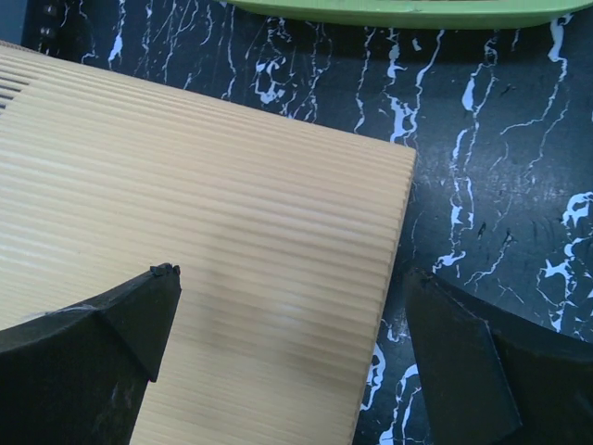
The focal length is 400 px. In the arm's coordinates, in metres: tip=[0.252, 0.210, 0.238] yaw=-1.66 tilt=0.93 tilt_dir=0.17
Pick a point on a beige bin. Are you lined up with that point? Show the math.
Beige bin: at (96, 173)
Where the gripper would land if it went straight down: (299, 270)
Gap right in the image ≈ -0.089 m
Gap up in the image ≈ 0.041 m
Image right, in the arm's axes = (cos(yaw), sin(yaw)) = (cos(-1.66), sin(-1.66)) = (-0.089, -0.996)
Image up, in the arm's axes = (-sin(yaw), cos(yaw)) = (0.996, -0.089)
Move = gap right * image right + gap up * image up = -0.089 * (-0.089, -0.996) + 0.041 * (0.996, -0.089) = (0.049, 0.085) m
Target = tip + move = (0.252, 0.210) + (0.049, 0.085) = (0.301, 0.295) m
Distance to move = sqrt(0.049^2 + 0.085^2) = 0.098 m
Lined up (within 0.02 m)? 0.098 >= 0.02, so no
